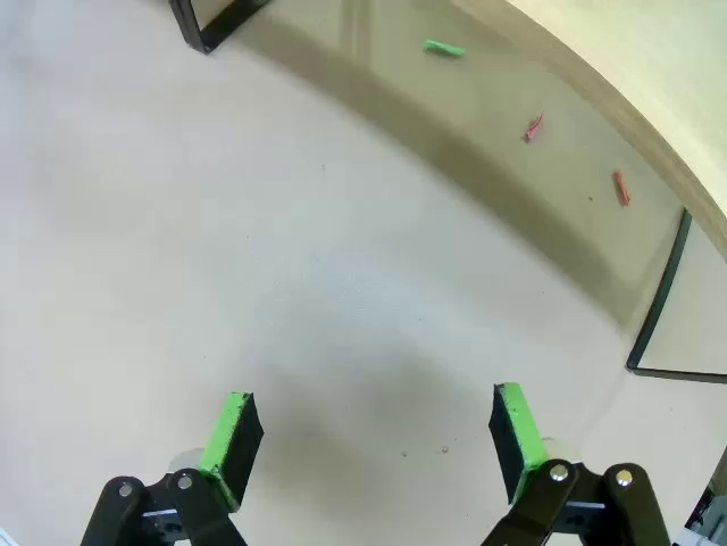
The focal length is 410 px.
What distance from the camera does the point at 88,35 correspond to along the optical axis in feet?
0.808

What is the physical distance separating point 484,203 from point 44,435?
353mm

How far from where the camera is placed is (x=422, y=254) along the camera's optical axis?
0.849 ft

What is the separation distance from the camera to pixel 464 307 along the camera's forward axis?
0.848 feet

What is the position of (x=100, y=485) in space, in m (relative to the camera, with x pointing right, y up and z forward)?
(-0.182, -0.142, 0.219)

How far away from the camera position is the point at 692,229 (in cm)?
29.2

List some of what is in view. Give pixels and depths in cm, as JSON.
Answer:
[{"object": "green scrap", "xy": [445, 49], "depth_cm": 27.6}, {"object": "black frame leg", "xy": [659, 307], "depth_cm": 27.8}]

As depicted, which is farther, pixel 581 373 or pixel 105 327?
pixel 581 373

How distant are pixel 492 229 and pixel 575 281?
7.5 centimetres

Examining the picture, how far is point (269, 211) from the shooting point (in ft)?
0.821

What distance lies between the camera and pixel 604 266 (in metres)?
0.274

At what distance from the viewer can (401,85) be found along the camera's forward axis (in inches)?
10.60

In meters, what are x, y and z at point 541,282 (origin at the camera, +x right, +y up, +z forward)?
(0.122, -0.001, 0.267)

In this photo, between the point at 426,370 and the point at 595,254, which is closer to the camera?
the point at 426,370

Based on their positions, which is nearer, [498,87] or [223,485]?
[223,485]

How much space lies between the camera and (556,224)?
27.2cm

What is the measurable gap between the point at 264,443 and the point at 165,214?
15.8cm

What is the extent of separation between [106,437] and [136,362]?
2.36 inches
